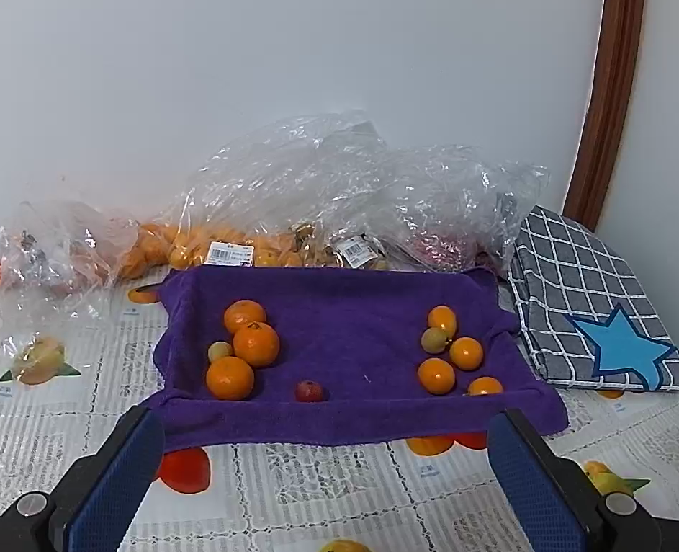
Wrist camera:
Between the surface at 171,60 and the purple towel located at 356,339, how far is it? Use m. The distance is about 0.420 metres.
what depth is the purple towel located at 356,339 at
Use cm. About 45.8 centimetres from the camera.
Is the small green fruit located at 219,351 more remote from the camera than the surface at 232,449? yes
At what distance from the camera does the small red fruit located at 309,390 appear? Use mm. Around 363 millimetres.
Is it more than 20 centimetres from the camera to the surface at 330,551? yes
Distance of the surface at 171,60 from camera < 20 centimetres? no
